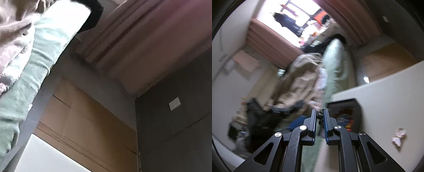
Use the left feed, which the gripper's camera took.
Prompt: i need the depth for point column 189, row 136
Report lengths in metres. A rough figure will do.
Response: 1.03

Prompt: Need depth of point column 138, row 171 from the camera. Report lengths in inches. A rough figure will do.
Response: 45

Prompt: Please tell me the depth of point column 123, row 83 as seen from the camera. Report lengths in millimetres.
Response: 1670

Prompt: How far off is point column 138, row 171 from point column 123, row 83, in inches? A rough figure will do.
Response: 30

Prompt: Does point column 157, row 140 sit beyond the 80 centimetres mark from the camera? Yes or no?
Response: Yes.

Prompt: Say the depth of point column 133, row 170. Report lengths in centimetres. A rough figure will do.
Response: 111

